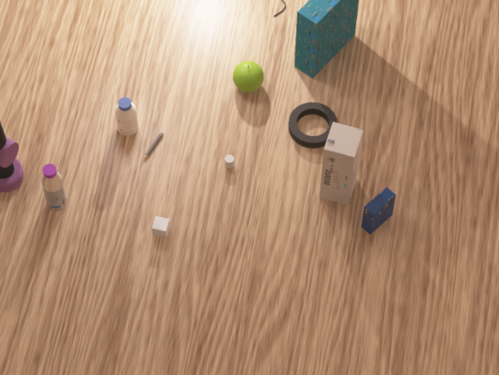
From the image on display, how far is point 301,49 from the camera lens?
327.0cm

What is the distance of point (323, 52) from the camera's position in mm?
3290

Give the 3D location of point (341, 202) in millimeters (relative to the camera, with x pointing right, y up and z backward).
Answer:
(208, -34, -3150)

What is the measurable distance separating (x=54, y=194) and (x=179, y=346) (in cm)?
44.0

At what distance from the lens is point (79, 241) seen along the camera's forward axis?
3100 millimetres

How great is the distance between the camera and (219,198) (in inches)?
124.38

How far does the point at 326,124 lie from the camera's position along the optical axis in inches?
128.46

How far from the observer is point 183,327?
299.3 centimetres

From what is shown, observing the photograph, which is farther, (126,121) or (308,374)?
(126,121)

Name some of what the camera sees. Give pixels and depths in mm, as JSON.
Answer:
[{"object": "box", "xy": [341, 163], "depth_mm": 3014}]

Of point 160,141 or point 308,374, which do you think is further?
point 160,141

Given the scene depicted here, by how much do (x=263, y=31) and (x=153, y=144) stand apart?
42.0cm

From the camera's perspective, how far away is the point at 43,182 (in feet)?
10.02

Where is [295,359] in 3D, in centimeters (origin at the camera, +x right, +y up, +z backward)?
(9.6, -36.3, -295.6)

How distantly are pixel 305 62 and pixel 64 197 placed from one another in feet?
2.15

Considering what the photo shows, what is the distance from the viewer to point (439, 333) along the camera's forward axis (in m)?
2.99

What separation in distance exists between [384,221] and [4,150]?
0.85 metres

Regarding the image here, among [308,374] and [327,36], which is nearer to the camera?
[308,374]
